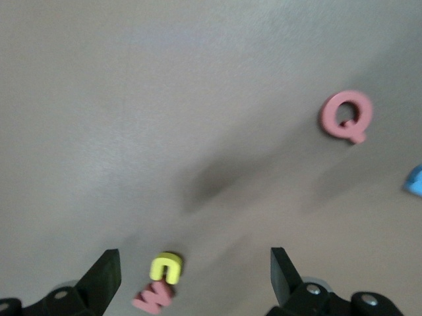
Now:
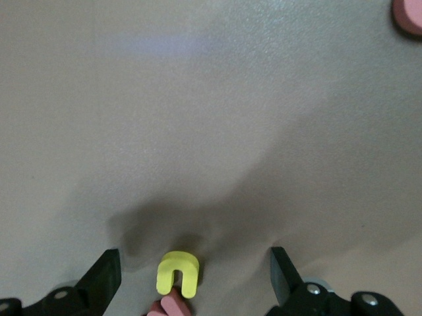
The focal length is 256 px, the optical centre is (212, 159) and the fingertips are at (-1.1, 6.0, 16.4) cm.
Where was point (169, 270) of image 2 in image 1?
[159, 265]
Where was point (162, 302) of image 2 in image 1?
[153, 285]
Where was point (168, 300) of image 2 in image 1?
[157, 284]
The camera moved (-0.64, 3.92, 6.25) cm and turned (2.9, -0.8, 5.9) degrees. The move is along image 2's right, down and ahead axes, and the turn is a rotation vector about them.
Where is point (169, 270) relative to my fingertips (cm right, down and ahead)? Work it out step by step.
Same point in image 1: (159, 265)
Lens distortion: small, but the shift is too small to rely on once the turn is undone
Depth by eye ≈ 14.1 cm
Right of the camera = (x - centre x) × depth / focal length = (169 - 212) × 14.1 / 256 = -2.4 cm
Down from the camera = (y - centre y) × depth / focal length = (270 - 159) × 14.1 / 256 = 6.1 cm
From the fingertips = (right, down, depth) - fingertips = (-2.4, 6.1, 14.1) - (-1.1, 6.0, 16.4) = (-1.3, 0.1, -2.3) cm
If I closed now, would that point be between the fingertips? yes
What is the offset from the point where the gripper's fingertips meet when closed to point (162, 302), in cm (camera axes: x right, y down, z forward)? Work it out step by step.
Same point in image 1: (153, 285)
Lens distortion: small
Corrected for the turn = (153, 285) rotated by (-2.9, 0.8, -5.9) degrees = (169, 307)
Disparity in x = 169 - 162 = 7 px, too small to triangulate
Depth by eye ≈ 14.5 cm
Right of the camera = (x - centre x) × depth / focal length = (162 - 212) × 14.5 / 256 = -2.8 cm
Down from the camera = (y - centre y) × depth / focal length = (302 - 159) × 14.5 / 256 = 8.1 cm
From the fingertips = (right, down, depth) - fingertips = (-2.8, 8.1, 14.5) - (-1.1, 6.0, 16.4) = (-1.7, 2.1, -1.9) cm
If I closed now, would that point be between the fingertips? no
